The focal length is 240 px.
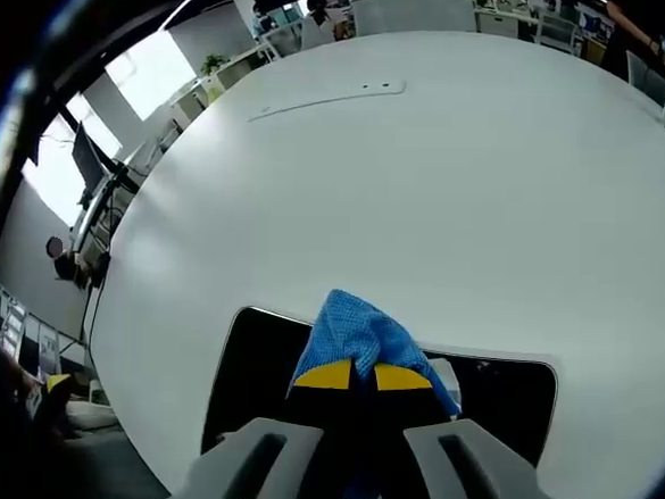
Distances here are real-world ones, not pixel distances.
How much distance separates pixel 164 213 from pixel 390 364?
1.387 feet

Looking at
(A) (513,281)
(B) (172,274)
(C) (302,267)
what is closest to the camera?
(A) (513,281)

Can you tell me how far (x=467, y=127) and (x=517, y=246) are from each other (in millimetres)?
150

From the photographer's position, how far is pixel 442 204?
16.9 cm

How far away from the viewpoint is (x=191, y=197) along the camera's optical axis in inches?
12.64

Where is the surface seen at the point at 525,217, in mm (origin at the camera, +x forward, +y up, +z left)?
(138, 26, -147)

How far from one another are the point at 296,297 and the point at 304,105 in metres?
0.328

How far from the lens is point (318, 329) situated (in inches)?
4.70

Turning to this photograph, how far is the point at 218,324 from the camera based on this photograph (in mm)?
184

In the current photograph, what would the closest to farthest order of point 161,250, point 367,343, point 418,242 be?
point 367,343 → point 418,242 → point 161,250

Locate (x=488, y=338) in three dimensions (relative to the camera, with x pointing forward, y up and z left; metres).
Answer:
(0.112, -0.052, -0.091)

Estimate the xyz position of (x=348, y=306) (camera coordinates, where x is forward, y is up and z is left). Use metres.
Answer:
(0.118, -0.029, -0.008)

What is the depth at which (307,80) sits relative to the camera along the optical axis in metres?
0.429

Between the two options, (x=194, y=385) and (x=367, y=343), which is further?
(x=194, y=385)

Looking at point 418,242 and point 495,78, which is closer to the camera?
point 418,242

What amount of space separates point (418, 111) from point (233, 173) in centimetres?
25.5

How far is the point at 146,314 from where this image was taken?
233mm

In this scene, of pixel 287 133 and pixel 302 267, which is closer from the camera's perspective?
pixel 302 267

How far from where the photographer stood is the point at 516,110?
7.80 inches

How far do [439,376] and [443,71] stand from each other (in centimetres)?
44.6

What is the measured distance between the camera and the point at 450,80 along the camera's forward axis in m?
0.272

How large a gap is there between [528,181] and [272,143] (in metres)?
0.310

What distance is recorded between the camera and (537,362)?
0.089m
